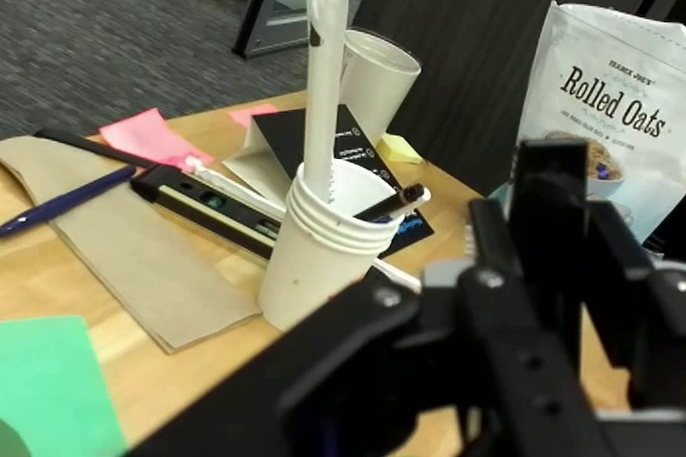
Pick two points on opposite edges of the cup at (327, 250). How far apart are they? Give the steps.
True size ≈ 6.7 cm
Edge pixels: (280, 229), (367, 269)
Size in the image = √((367 − 280)² + (269 − 229)²) = 96 px
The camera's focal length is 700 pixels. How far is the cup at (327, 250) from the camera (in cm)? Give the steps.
Distance from the camera = focal length × true size ÷ size in the image = 700 × 6.7 ÷ 96 = 48.9 cm
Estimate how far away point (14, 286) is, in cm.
44.1
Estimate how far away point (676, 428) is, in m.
0.093
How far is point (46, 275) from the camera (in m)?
0.459
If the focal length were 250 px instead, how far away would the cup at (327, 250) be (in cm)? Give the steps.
Distance from the camera = focal length × true size ÷ size in the image = 250 × 6.7 ÷ 96 = 17.4 cm
